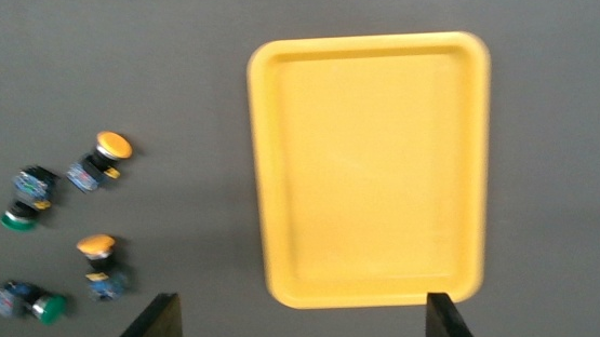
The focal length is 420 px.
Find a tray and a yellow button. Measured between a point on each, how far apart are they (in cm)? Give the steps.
Tray: pixel (371, 123), depth ≈ 50.4 cm
Yellow button: pixel (115, 143), depth ≈ 50.3 cm
Offset across the image ≈ 31.0 cm
Depth offset = 50.4 - 50.3 = 0.1 cm
Distance = √(offset across the image² + depth offset²) = √(31.0² + 0.1²) = 31.0 cm
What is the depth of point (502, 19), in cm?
47.3
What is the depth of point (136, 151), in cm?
52.6
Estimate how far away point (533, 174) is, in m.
0.515
